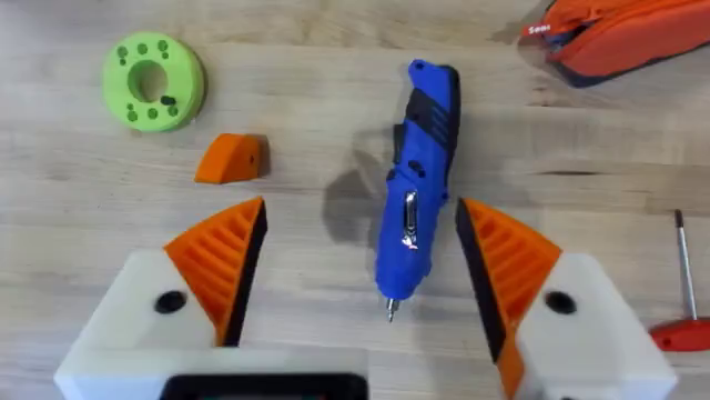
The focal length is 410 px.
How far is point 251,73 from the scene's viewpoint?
0.38m

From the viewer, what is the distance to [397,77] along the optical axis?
1.211ft

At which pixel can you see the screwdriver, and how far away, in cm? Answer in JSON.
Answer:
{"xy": [416, 189], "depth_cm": 33.5}

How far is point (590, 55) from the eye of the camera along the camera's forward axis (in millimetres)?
304

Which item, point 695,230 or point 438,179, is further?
point 695,230

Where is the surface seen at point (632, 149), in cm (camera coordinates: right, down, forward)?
(24.4, -4.0, 36.3)

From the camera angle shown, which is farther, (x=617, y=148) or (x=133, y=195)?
(x=133, y=195)

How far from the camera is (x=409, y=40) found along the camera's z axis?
0.37 meters

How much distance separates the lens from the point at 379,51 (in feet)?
1.21

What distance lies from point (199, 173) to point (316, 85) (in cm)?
13.8

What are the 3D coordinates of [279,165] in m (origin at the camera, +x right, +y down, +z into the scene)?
(-0.076, -0.027, 0.382)

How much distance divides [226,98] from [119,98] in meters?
0.09

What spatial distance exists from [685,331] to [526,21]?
307mm

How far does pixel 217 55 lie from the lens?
37.7 centimetres

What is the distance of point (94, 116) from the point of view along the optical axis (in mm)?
388

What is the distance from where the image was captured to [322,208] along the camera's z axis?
38.4 cm

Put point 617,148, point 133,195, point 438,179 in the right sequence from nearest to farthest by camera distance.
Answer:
point 438,179, point 617,148, point 133,195

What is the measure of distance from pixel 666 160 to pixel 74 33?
556 mm
